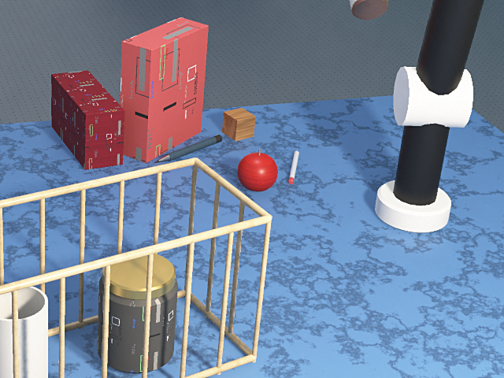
1. Which is more close to camera, the box at (162, 87) or the jar at (134, 314)?
jar
2. Range to the pen at (294, 168), in feet? Number only.
5.6
3. From the camera, how far is pixel (431, 208), in feet? Number only.
5.2
